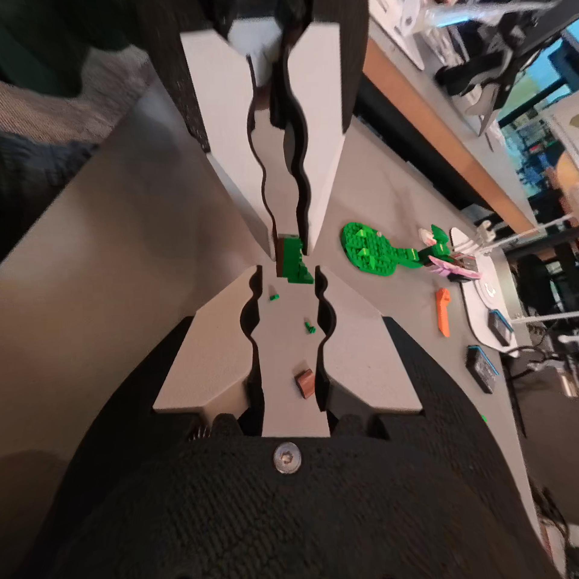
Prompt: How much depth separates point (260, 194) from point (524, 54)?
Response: approx. 96.1 centimetres

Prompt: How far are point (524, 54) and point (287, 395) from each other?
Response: approx. 178.5 centimetres

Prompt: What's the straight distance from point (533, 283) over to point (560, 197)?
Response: approx. 63.7 centimetres

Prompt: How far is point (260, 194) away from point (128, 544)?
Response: approx. 12.2 centimetres

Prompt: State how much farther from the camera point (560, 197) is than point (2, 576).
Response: approx. 134.4 centimetres

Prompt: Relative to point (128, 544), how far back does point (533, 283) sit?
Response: approx. 174.5 centimetres

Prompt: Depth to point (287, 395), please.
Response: approx. 18.3 centimetres

